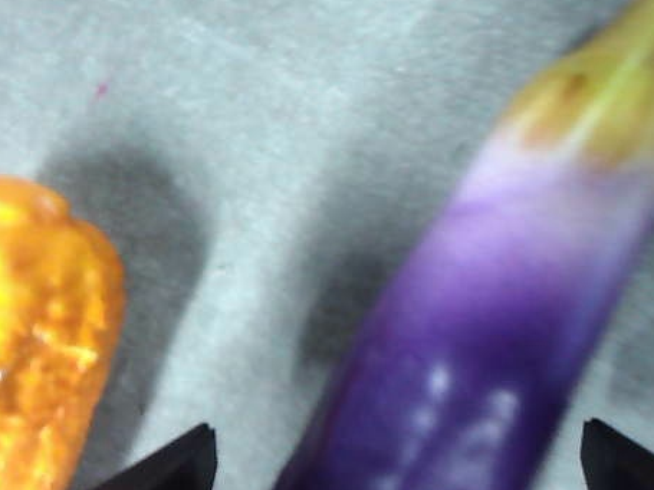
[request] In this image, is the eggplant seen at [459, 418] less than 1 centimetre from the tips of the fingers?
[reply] nope
